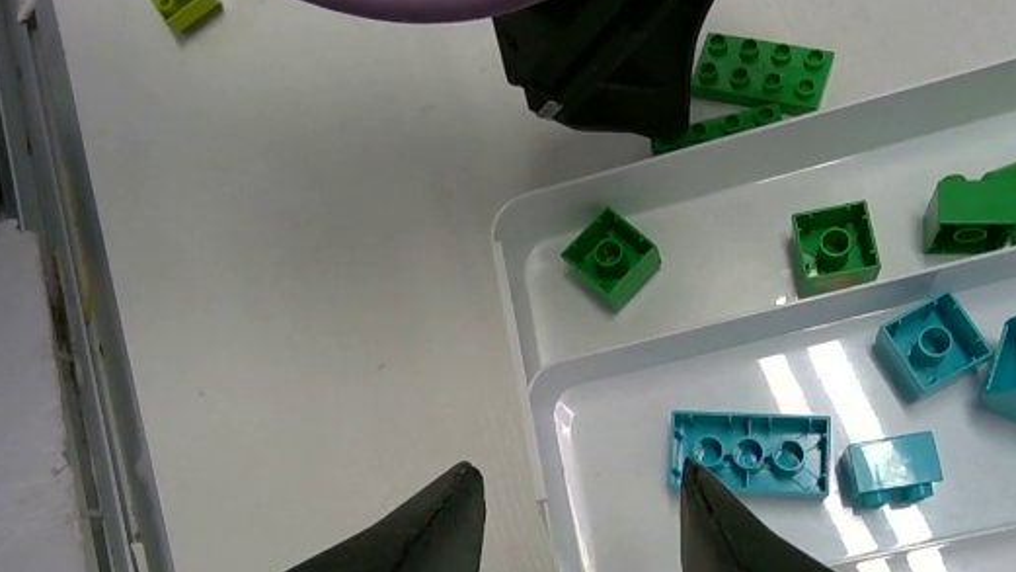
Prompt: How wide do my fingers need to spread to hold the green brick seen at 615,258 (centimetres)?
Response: Approx. 3.6 centimeters

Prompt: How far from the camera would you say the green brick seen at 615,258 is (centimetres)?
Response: Approx. 35.4 centimeters

